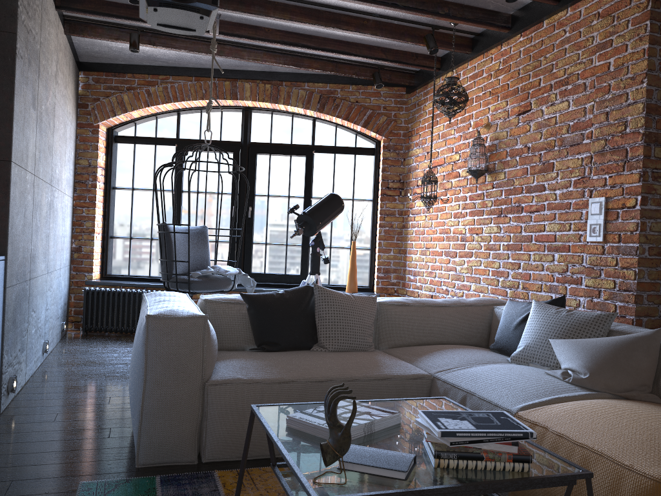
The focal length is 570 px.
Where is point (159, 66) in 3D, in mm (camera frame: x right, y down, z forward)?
(-1735, -1877, 5793)

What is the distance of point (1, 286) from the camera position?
297 cm

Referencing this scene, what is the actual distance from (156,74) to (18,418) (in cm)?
389

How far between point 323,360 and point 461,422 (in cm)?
137

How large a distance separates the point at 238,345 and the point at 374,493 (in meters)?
2.00

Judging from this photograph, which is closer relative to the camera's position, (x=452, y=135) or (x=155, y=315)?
(x=155, y=315)

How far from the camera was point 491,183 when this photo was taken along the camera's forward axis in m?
4.40

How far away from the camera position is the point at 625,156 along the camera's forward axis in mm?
3182

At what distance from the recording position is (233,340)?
10.5ft

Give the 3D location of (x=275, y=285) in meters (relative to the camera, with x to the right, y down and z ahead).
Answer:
(-0.59, 0.36, 6.07)

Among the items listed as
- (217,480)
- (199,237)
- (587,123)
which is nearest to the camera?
(217,480)

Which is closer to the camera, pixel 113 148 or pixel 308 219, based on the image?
pixel 308 219

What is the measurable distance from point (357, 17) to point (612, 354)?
3.06m

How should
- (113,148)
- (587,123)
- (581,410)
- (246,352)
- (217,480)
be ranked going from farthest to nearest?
(113,148), (587,123), (246,352), (217,480), (581,410)

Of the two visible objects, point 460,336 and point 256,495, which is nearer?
point 256,495

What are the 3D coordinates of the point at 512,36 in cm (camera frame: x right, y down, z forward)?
(133, -157, 418)

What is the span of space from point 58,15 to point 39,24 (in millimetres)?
820

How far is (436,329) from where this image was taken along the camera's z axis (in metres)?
3.57

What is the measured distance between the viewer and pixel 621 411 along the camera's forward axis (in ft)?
6.89

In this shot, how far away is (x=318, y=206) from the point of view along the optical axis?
502 centimetres

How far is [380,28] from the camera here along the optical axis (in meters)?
4.40

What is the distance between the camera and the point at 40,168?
3.88m

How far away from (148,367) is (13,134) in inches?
61.5
